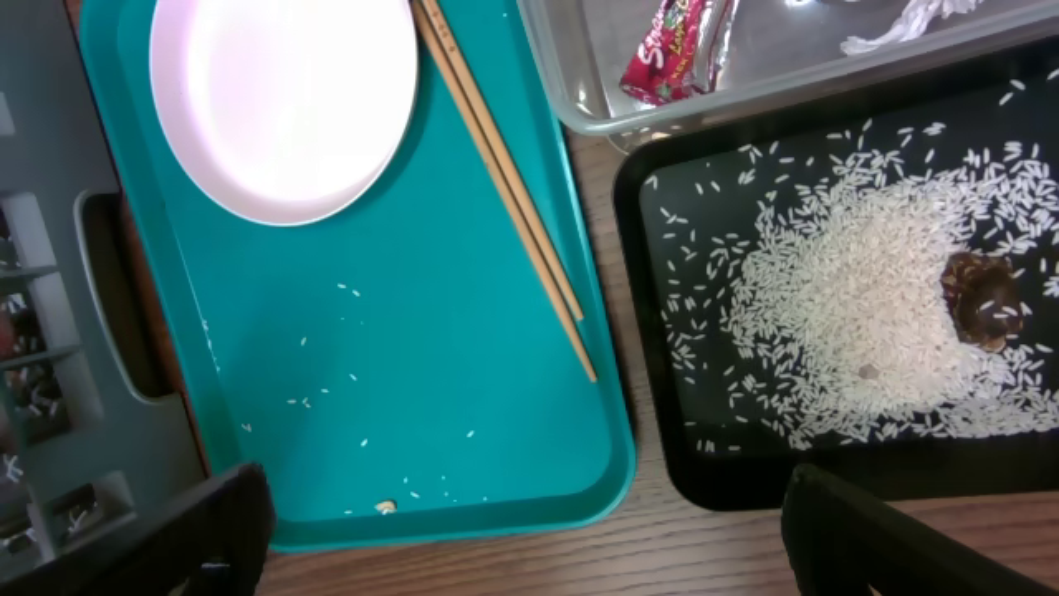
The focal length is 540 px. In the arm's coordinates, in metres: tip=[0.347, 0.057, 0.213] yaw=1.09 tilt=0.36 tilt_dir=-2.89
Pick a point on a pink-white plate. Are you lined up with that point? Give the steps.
Pink-white plate: at (283, 100)
Spot straight below the gripper: (619, 297)
Error right in the picture: about -0.213 m
Error up in the picture: about 0.116 m
Picture right, in the arm's axes = (cos(yaw), sin(yaw)) = (cos(1.09), sin(1.09)) = (0.462, 0.887)
Picture up, in the arm's axes = (-sin(yaw), cos(yaw)) = (-0.887, 0.462)
Move = error right * picture right + error up * picture up = -0.213 * (0.462, 0.887) + 0.116 * (-0.887, 0.462) = (-0.201, -0.135) m
New position = tip + move = (0.347, 0.057) + (-0.201, -0.135) = (0.146, -0.078) m
Length of the move = sqrt((-0.201)^2 + (-0.135)^2) = 0.242 m
Lined up (within 0.02 m)? 0.242 >= 0.02, so no
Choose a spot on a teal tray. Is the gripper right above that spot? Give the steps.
Teal tray: at (480, 432)
Spot straight below the gripper: (619, 297)
Error right in the picture: about -0.083 m
Error up in the picture: about -0.091 m
Picture right, in the arm's axes = (cos(yaw), sin(yaw)) = (cos(1.09), sin(1.09)) = (0.462, 0.887)
Picture up, in the arm's axes = (-sin(yaw), cos(yaw)) = (-0.887, 0.462)
Move = error right * picture right + error up * picture up = -0.083 * (0.462, 0.887) + (-0.091) * (-0.887, 0.462) = (0.042, -0.116) m
New position = tip + move = (0.347, 0.057) + (0.042, -0.116) = (0.389, -0.059) m
Length of the move = sqrt(0.042^2 + (-0.116)^2) = 0.123 m
Lined up (within 0.02 m)? 0.123 >= 0.02, so no
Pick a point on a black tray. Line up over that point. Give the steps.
Black tray: at (652, 331)
Spot straight below the gripper: (619, 297)
Error right in the picture: about 0.019 m
Error up in the picture: about -0.018 m
Picture right, in the arm's axes = (cos(yaw), sin(yaw)) = (cos(1.09), sin(1.09)) = (0.462, 0.887)
Picture up, in the arm's axes = (-sin(yaw), cos(yaw)) = (-0.887, 0.462)
Move = error right * picture right + error up * picture up = 0.019 * (0.462, 0.887) + (-0.018) * (-0.887, 0.462) = (0.025, 0.009) m
New position = tip + move = (0.347, 0.057) + (0.025, 0.009) = (0.372, 0.066) m
Length of the move = sqrt(0.025^2 + 0.009^2) = 0.027 m
Lined up already (within 0.02 m)? 0.027 >= 0.02, so no
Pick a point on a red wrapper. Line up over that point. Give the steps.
Red wrapper: at (672, 48)
Spot straight below the gripper: (619, 297)
Error right in the picture: about 0.022 m
Error up in the picture: about 0.126 m
Picture right, in the arm's axes = (cos(yaw), sin(yaw)) = (cos(1.09), sin(1.09)) = (0.462, 0.887)
Picture up, in the arm's axes = (-sin(yaw), cos(yaw)) = (-0.887, 0.462)
Move = error right * picture right + error up * picture up = 0.022 * (0.462, 0.887) + 0.126 * (-0.887, 0.462) = (-0.102, 0.078) m
New position = tip + move = (0.347, 0.057) + (-0.102, 0.078) = (0.245, 0.135) m
Length of the move = sqrt((-0.102)^2 + 0.078^2) = 0.128 m
Lined up already (within 0.02 m)? 0.128 >= 0.02, so no
